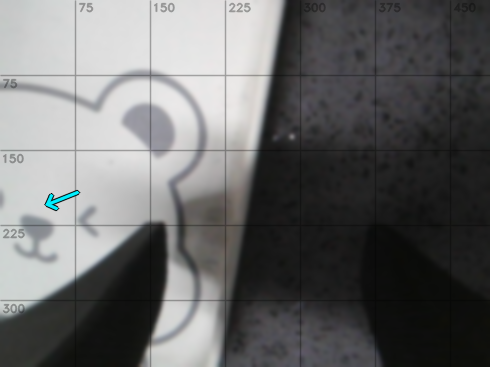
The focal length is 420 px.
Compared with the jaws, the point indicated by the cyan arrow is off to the left.
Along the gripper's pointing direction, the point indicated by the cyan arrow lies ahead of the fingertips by 1.8 cm.
